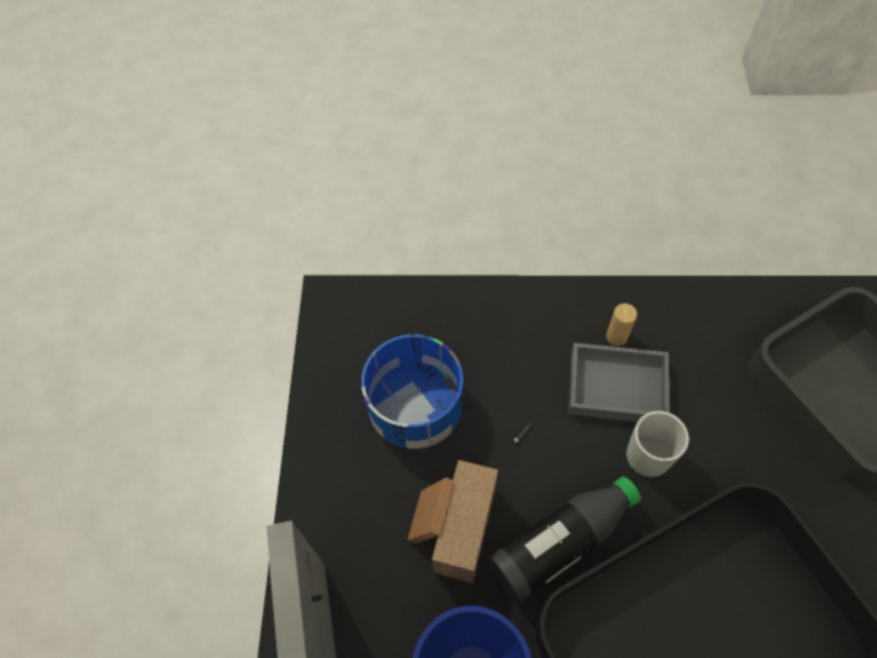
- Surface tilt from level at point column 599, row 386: 0°
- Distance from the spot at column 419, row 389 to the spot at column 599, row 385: 21.1 centimetres
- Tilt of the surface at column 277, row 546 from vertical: 90°
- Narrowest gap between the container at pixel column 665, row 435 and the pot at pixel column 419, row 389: 18.7 centimetres
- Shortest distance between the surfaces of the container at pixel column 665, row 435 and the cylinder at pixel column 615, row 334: 11.2 centimetres
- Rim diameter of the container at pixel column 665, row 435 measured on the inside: 5.0 centimetres
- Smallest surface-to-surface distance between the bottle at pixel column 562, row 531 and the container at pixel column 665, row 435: 2.5 centimetres
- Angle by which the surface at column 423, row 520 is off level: 67°
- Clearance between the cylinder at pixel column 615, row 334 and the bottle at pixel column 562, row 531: 17.2 centimetres
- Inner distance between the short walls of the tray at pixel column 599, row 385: 10.0 centimetres
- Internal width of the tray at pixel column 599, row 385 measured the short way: 7.2 centimetres
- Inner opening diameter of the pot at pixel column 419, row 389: 10.5 centimetres
